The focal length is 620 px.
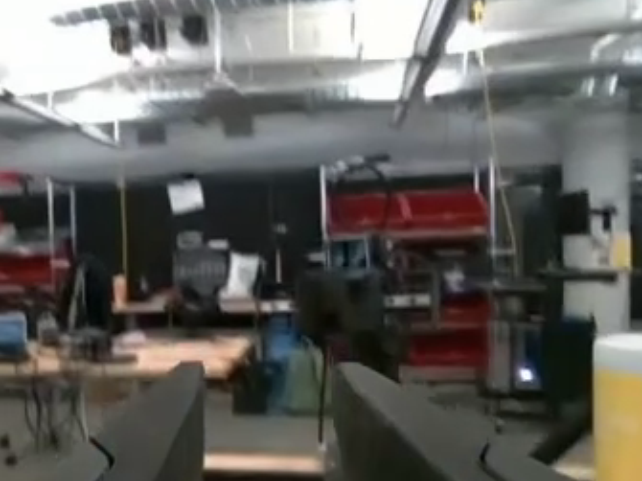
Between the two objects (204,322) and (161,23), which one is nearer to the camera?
(204,322)

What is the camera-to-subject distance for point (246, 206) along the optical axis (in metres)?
4.56

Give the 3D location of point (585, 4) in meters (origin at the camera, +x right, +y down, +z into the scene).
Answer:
(1.530, -1.385, 4.089)

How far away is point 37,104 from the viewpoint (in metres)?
4.62

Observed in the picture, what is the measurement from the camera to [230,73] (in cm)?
457.8

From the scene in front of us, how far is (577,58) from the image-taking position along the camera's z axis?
14.733ft

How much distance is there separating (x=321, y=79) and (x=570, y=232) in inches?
81.25

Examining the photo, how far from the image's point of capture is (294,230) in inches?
178.11

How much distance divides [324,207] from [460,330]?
125.0 centimetres

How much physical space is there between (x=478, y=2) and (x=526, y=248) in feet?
5.13

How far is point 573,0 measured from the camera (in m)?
4.09

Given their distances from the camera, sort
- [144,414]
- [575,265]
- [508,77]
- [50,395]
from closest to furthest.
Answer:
[144,414] < [50,395] < [575,265] < [508,77]

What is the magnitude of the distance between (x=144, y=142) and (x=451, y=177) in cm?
238.6

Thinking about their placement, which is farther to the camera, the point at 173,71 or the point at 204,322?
the point at 173,71

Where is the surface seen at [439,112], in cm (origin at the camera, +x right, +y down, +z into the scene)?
(88.1, -98.0, 510.0)

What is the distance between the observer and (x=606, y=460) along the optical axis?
649mm

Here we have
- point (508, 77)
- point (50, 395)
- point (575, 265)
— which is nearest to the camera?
point (50, 395)

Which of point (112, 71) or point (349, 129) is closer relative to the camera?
point (112, 71)

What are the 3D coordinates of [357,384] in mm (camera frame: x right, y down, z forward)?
(5, 22, 96)

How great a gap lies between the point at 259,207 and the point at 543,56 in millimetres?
2121

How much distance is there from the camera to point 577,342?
3847 mm

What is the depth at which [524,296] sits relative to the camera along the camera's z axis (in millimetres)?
3993

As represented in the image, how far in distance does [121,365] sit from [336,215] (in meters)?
2.67
